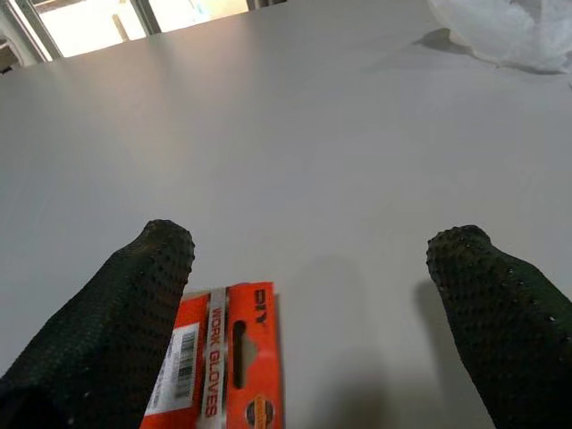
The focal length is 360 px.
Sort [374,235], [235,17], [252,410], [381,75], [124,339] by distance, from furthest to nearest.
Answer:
1. [235,17]
2. [381,75]
3. [374,235]
4. [252,410]
5. [124,339]

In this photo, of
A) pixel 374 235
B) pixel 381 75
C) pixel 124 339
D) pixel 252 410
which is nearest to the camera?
pixel 124 339

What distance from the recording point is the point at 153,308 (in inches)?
2.96

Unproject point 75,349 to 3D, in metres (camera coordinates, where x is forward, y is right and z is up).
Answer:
(0.057, -0.033, -0.022)

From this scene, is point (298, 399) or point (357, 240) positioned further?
point (357, 240)

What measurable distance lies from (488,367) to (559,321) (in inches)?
0.79

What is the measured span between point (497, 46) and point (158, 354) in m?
0.28

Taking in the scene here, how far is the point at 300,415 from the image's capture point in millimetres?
106

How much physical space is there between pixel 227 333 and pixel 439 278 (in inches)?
2.82

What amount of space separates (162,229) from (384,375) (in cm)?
7.8

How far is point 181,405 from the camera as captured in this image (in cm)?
11.0

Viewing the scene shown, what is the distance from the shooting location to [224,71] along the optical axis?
37.9 cm

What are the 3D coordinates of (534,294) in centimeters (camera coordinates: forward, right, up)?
(6.6, 4.6, -1.5)

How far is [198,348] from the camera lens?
12.2 cm

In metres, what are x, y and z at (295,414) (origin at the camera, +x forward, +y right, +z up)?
(0.106, 0.003, -0.060)

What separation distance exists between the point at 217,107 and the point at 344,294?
0.22 metres

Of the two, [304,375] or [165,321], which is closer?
[165,321]

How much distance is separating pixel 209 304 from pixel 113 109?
314 millimetres

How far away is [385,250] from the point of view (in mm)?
144

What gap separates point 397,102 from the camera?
238mm

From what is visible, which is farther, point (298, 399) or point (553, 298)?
point (298, 399)

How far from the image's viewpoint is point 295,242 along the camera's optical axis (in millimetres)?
160

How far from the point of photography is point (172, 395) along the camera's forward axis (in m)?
0.11
